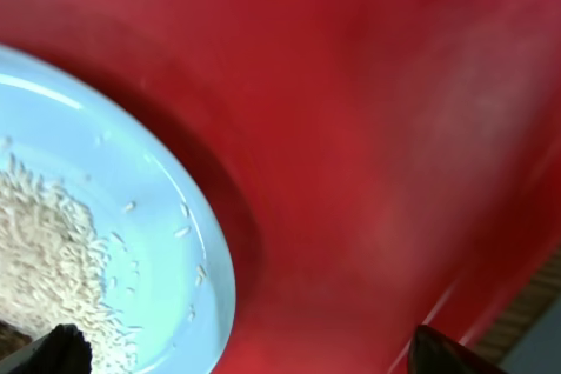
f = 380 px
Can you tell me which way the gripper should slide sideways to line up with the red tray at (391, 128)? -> Right
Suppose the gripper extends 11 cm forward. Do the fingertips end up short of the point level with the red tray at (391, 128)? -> Nope
